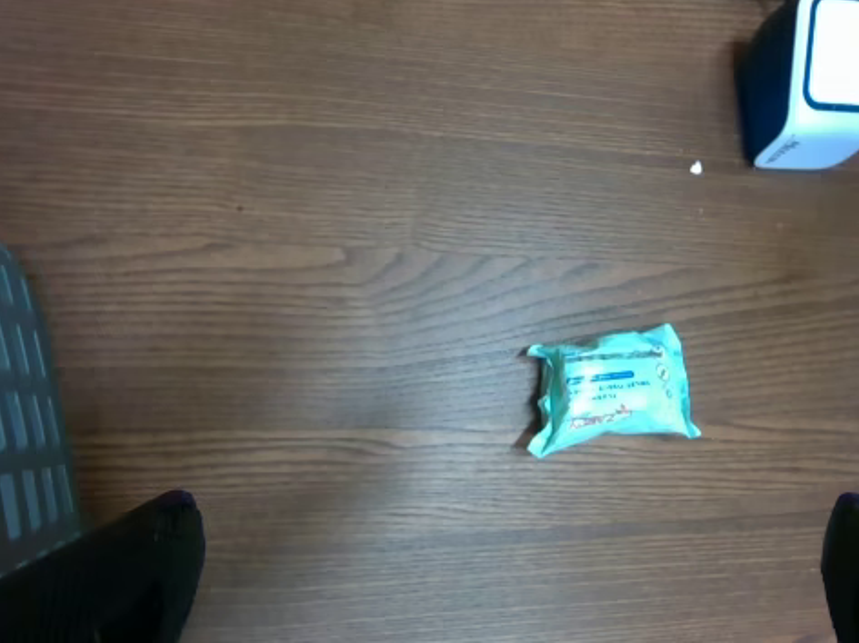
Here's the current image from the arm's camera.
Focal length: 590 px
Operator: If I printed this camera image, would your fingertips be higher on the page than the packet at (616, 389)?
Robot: No.
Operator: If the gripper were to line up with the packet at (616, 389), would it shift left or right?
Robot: The answer is right.
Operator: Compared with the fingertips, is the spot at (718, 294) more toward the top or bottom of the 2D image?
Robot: The spot at (718, 294) is closer to the top edge than the fingertips.
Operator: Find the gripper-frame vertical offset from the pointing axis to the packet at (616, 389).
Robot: Shift 5.6 inches down.
